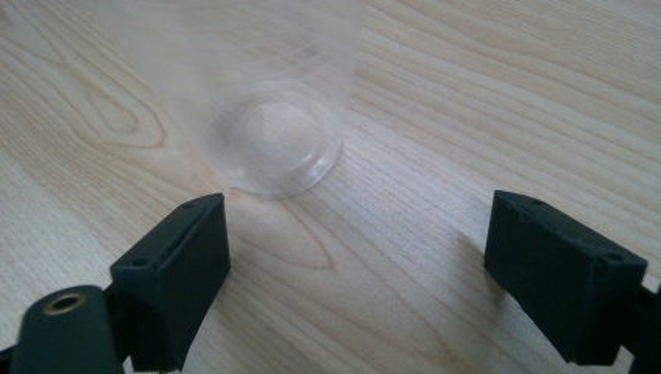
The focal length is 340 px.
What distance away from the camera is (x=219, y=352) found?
8.8 centimetres

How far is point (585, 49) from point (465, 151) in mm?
83

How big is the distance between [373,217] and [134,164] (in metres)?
0.083

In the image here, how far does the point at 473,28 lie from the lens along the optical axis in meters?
0.151

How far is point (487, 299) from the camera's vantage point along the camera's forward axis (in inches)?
3.74

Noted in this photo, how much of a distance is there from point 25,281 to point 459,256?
0.126m

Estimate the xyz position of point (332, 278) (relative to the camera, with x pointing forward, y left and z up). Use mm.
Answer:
(98, -1, -26)

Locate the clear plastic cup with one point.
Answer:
[268, 117]

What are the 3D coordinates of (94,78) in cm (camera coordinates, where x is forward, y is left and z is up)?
(13.6, 9.6, 4.4)

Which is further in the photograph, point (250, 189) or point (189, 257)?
point (250, 189)

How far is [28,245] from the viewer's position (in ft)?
0.335

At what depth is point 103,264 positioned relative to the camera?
0.099m

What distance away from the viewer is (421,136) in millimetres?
122

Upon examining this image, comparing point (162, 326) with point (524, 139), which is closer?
point (162, 326)

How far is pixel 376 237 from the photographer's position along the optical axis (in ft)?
0.341

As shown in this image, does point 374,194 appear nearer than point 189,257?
No

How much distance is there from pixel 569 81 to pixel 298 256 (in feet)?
0.421

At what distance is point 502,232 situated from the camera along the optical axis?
80 mm
